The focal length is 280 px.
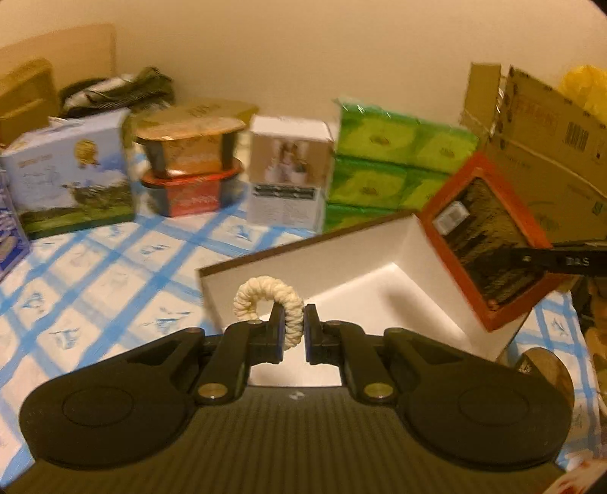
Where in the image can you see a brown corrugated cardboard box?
(550, 152)

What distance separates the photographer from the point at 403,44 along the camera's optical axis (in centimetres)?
73.2

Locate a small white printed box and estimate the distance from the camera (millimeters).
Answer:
[290,175], 478 millimeters

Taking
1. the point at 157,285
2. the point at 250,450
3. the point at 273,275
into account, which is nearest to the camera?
the point at 250,450

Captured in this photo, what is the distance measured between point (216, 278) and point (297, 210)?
0.878ft

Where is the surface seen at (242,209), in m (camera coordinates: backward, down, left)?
(-0.576, -0.065, 0.110)

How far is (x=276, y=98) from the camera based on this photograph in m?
0.998

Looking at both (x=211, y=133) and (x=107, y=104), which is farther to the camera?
(x=107, y=104)

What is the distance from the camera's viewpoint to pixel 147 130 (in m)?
0.450

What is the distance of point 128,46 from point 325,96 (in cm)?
106.0

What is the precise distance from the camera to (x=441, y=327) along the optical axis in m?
0.390

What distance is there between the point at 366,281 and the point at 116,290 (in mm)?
401

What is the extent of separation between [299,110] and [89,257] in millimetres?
882

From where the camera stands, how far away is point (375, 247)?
0.425 metres

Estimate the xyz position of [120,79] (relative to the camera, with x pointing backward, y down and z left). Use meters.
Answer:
(-0.916, -0.707, 0.770)

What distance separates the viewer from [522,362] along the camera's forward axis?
0.244 m

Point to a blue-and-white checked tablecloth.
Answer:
[114, 266]

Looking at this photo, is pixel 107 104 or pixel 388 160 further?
pixel 107 104

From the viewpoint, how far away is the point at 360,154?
42.9cm

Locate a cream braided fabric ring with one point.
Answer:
(270, 310)

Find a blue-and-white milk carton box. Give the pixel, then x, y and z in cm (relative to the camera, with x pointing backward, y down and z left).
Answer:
(72, 171), at (-38.8, -12.6, 41.0)

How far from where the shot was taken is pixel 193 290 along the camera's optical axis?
39.7cm
